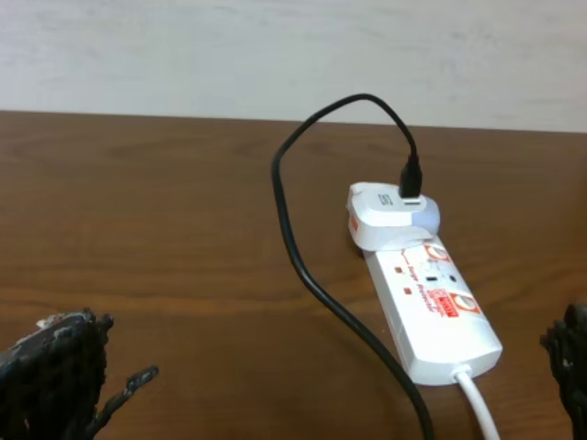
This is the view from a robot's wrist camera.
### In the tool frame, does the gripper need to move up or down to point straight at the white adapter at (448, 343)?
Down.

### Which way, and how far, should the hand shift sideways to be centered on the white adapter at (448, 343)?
8.1 cm right.

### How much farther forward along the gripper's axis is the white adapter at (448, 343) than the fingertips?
Approx. 14.6 cm.

